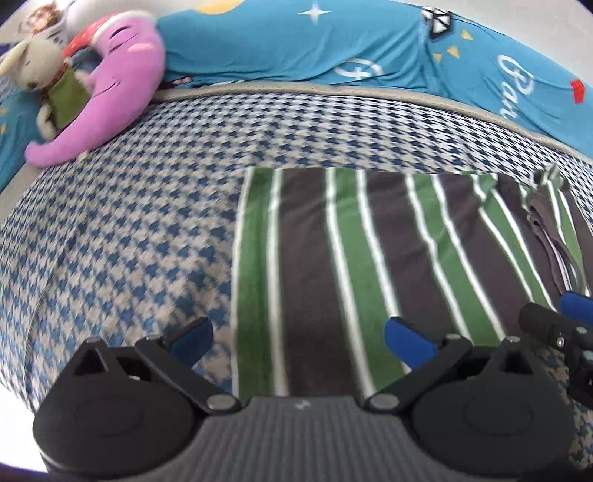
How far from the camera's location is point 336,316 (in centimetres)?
17.6

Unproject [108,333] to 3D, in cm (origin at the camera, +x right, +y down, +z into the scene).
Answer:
(-14.8, 6.0, 16.8)

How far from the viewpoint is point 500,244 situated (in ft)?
0.666

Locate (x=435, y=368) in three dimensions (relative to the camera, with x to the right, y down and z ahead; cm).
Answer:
(3.8, 3.3, 6.9)

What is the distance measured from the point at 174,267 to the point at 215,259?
3.6 centimetres

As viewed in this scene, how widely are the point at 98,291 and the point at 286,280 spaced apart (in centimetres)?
16.5

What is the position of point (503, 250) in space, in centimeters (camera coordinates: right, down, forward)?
(17.9, -0.5, 19.9)

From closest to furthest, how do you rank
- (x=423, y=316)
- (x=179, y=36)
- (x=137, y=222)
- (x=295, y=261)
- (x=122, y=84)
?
(x=423, y=316) → (x=295, y=261) → (x=137, y=222) → (x=122, y=84) → (x=179, y=36)

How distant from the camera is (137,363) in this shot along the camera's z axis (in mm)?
75

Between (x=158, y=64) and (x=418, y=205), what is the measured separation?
0.437m

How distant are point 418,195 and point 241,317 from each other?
189 mm

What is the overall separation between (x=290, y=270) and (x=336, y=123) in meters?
0.224

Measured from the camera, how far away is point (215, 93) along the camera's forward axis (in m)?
0.395

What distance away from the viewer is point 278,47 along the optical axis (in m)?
0.372

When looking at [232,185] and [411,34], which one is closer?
[232,185]

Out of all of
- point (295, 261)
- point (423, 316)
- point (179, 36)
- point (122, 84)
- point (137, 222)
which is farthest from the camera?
point (179, 36)

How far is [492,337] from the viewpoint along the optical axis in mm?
157

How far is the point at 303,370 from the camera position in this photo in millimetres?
155

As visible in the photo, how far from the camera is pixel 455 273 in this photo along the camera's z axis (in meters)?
0.196

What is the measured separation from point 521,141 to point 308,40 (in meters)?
0.391

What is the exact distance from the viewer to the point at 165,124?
0.347 meters

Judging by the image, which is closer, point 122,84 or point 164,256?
point 164,256

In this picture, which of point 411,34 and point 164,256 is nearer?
point 164,256
